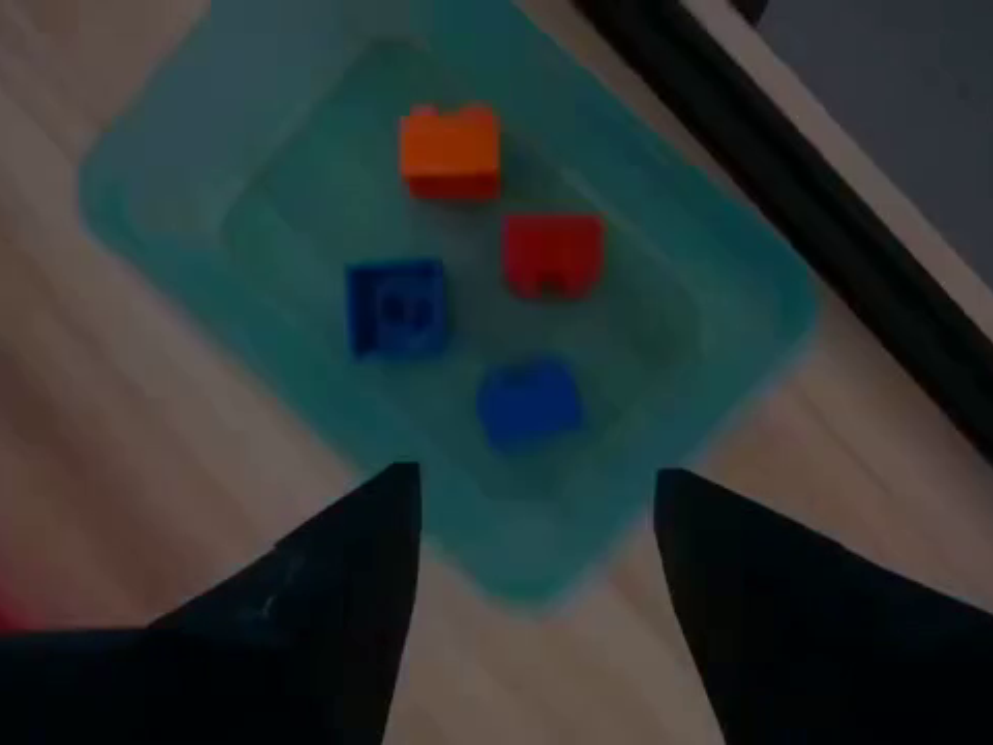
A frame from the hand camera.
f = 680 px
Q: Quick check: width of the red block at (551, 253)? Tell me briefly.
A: Maybe 0.033 metres.
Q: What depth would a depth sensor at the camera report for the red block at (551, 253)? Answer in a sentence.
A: The camera is 0.217 metres from the red block at (551, 253).
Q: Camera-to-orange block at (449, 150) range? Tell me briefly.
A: Around 0.218 metres.
